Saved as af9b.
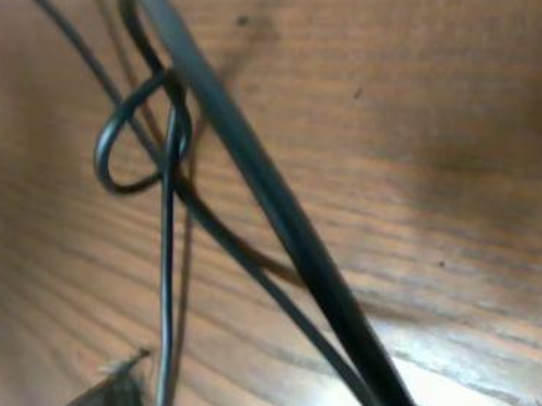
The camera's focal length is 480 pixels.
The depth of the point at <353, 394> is 157 mm.
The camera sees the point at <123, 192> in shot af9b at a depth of 217 mm.
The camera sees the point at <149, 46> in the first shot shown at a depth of 210 mm.
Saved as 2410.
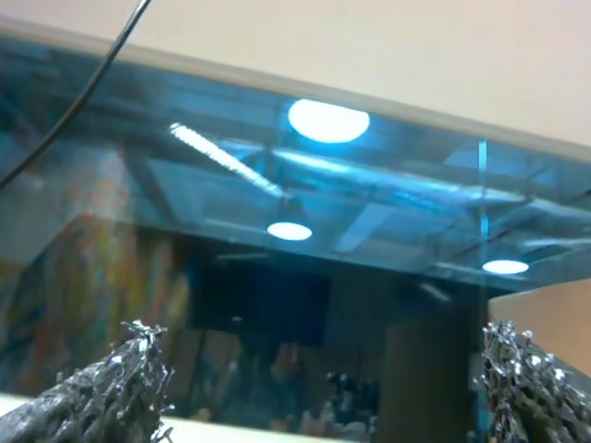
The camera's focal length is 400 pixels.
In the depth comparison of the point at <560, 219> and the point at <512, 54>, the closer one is the point at <512, 54>.
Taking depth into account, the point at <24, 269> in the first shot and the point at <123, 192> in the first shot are 92 mm apart.
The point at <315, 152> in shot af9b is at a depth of 167 mm.
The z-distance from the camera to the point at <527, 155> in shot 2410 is 1315 mm.
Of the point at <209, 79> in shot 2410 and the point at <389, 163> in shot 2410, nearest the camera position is the point at <209, 79> in shot 2410.
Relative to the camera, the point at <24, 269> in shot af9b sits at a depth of 268 mm.
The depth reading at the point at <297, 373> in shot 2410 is 1199 mm.
